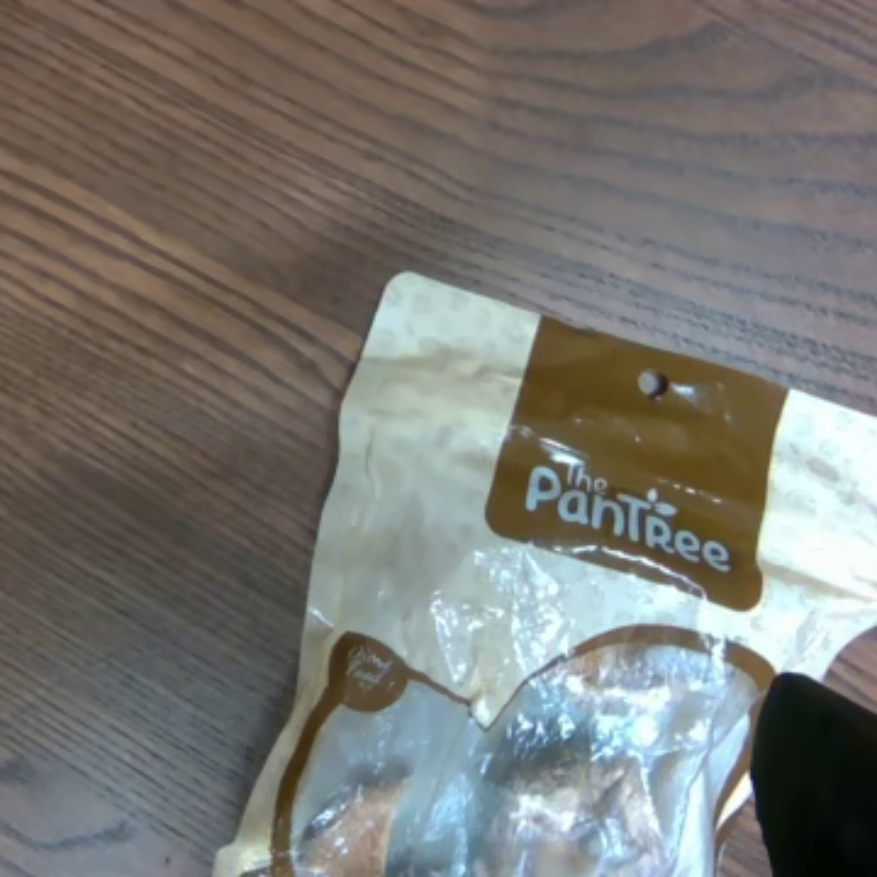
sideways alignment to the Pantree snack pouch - right 8.2 cm
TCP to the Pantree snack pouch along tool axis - 10.6 cm
